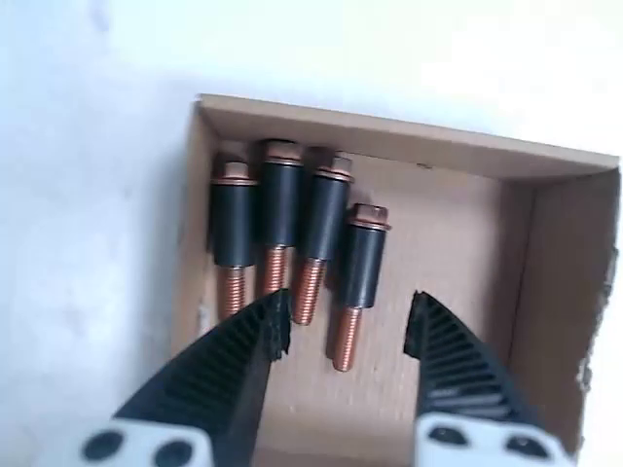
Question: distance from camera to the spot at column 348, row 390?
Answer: 8.1 in

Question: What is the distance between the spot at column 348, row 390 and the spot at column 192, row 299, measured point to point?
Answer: 3.3 in

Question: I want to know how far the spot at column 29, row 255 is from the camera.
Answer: 7.6 in

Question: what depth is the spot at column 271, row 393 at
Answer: 8.0 in

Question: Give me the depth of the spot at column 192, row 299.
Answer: 7.1 in

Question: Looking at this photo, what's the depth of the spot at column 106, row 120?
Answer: 7.5 in

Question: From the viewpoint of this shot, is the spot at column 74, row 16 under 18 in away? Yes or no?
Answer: yes

